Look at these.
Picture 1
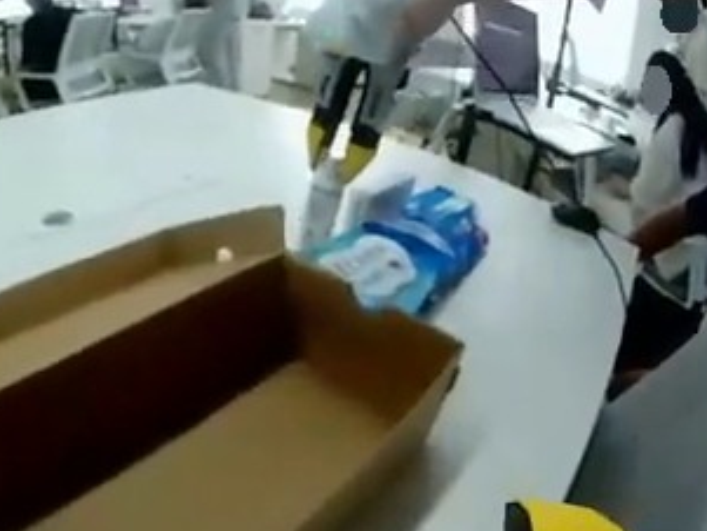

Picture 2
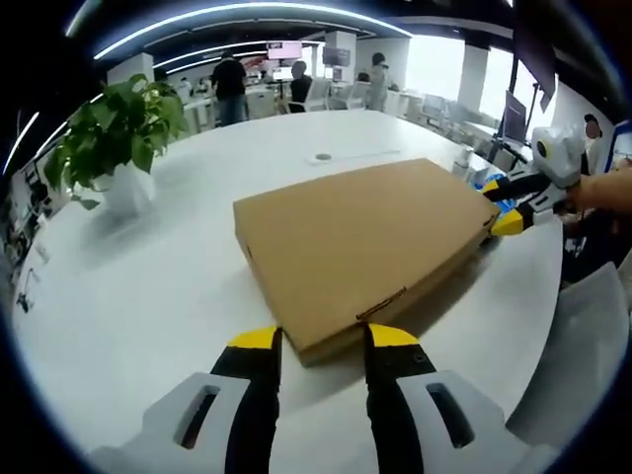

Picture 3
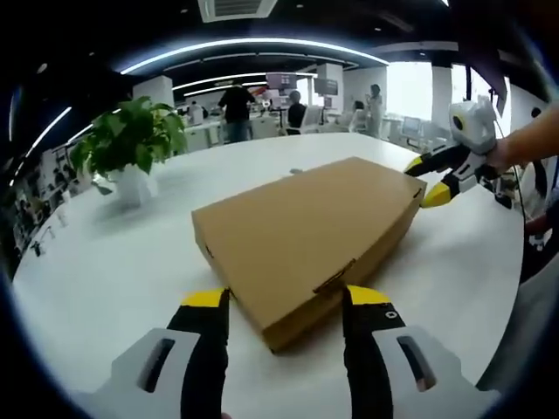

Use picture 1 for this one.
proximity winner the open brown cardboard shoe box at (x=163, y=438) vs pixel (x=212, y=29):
The open brown cardboard shoe box at (x=163, y=438)
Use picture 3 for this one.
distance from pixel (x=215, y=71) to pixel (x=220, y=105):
153.3 inches
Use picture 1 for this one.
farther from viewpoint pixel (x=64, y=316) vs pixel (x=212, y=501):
Pixel (x=64, y=316)
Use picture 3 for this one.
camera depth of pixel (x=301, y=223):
6.0 inches
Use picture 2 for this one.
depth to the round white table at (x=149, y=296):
7.8 inches
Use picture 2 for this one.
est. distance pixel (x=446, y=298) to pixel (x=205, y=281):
11.8 inches
